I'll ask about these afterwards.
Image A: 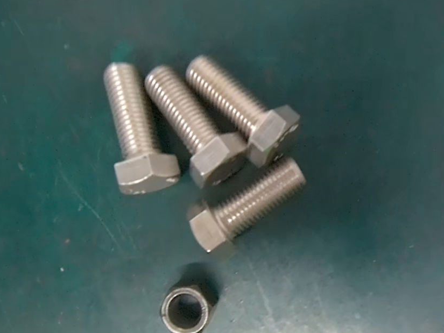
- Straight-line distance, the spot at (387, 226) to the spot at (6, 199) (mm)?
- 179 mm
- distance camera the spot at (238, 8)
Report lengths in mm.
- 179 mm
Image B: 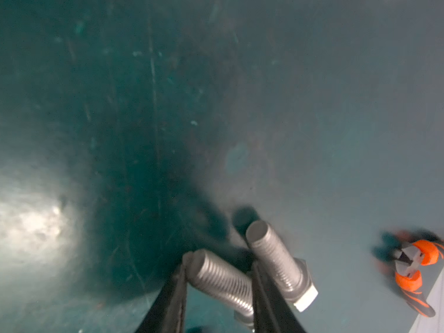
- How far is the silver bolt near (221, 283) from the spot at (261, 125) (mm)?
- 70 mm
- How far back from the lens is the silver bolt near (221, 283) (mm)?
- 89 mm
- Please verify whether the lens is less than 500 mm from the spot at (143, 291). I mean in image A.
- Yes
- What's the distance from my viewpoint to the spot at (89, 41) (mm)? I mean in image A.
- 196 mm
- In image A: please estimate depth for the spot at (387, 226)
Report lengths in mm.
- 156 mm
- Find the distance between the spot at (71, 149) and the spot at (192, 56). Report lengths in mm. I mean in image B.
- 53 mm
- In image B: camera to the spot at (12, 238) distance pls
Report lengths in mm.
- 66 mm
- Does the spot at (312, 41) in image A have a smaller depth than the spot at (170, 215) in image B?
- No
